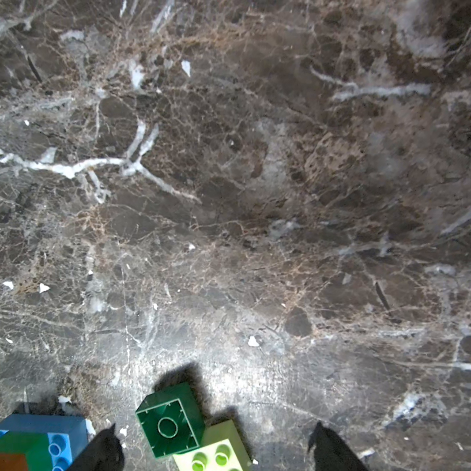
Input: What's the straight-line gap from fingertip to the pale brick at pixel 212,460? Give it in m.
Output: 0.106 m.
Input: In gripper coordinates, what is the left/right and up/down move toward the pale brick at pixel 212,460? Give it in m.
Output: 0.001 m to the left, 0.092 m down.
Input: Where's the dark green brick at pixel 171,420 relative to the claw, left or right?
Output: Left.
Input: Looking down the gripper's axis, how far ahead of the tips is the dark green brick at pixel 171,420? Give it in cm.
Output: 6.2 cm.
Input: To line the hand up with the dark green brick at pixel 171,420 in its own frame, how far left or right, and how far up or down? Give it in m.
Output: 0.027 m to the left, 0.069 m down.
